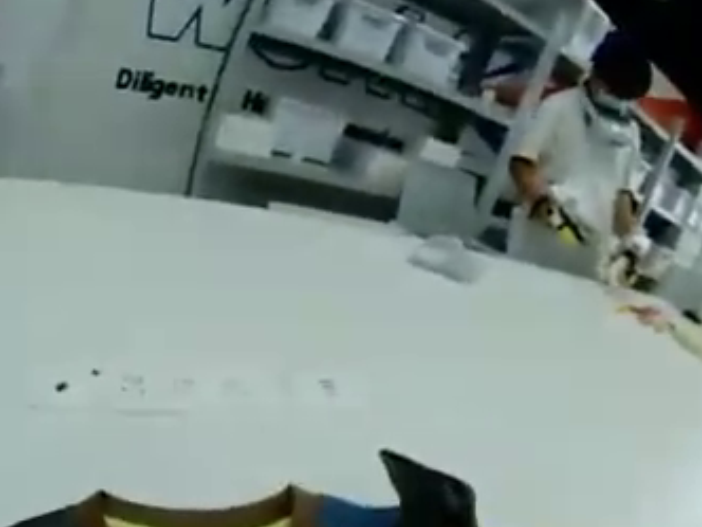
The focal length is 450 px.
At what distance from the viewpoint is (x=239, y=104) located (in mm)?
2368

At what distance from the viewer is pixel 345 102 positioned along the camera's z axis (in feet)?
8.47

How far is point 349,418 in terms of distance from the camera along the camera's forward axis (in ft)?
1.13

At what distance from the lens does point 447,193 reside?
7.379 feet

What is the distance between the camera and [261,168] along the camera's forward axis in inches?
76.18

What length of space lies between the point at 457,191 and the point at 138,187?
5.751ft

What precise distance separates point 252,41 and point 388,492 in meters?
2.48

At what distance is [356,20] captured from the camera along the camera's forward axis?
73.00 inches

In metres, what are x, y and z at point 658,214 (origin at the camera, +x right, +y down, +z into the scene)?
(2.815, -0.558, 3.485)

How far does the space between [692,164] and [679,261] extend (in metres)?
1.24

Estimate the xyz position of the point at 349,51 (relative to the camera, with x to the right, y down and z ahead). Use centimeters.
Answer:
(-5.6, -93.5, 185.1)

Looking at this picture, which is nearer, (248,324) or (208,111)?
(248,324)

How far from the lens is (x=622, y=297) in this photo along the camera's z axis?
126.5 centimetres

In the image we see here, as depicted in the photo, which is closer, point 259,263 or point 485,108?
point 259,263

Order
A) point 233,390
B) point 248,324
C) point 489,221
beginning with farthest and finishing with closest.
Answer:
point 489,221 > point 248,324 > point 233,390

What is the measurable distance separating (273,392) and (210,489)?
12.1 centimetres

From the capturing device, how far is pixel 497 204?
2.58m

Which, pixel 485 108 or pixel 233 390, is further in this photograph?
pixel 485 108

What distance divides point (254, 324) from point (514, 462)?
0.28 metres

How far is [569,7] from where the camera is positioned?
7.389ft

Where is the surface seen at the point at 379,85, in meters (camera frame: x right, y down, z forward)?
(0.120, -1.086, 2.611)

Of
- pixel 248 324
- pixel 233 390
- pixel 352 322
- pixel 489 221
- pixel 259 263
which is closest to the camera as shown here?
pixel 233 390

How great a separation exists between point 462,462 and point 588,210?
1273 millimetres
